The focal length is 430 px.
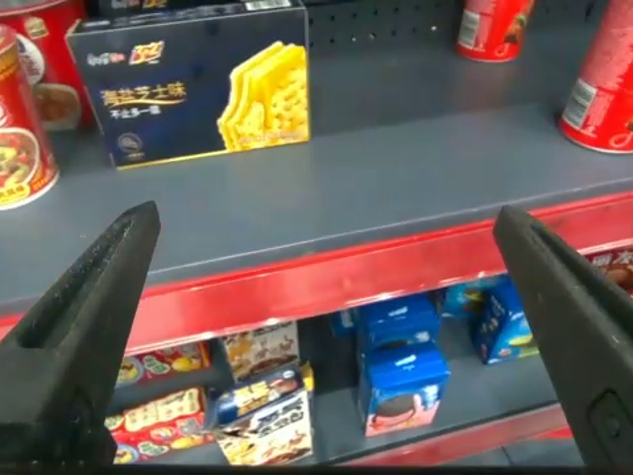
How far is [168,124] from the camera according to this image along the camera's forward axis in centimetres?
32.1

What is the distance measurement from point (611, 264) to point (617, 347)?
2.444ft

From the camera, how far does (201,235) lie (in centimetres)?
28.3

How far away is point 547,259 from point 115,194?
29.8 cm

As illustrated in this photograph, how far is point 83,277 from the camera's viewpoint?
0.089 metres

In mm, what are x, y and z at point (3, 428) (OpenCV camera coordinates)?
(-46, 28, 60)

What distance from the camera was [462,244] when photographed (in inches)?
11.50

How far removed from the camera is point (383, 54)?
1.634 ft

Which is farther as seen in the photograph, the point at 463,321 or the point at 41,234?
the point at 463,321

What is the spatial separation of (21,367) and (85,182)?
0.293 metres

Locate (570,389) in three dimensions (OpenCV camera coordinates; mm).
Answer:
(52, 32, 92)

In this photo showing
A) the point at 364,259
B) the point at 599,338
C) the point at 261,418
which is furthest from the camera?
the point at 261,418

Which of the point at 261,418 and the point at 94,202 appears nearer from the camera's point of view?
the point at 94,202

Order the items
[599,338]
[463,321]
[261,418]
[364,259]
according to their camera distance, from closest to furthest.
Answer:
[599,338], [364,259], [261,418], [463,321]

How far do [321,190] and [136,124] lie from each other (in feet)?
0.477

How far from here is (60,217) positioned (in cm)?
29.9

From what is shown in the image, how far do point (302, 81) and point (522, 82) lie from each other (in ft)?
0.819

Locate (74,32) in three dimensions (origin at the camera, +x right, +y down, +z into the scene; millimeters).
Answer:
(-156, -132, 271)

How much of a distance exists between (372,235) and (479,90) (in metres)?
0.238

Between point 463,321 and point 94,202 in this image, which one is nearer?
point 94,202

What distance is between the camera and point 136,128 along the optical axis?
31.7 cm

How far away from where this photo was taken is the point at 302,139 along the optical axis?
0.363 meters

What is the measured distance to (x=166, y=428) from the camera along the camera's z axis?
51.9 cm
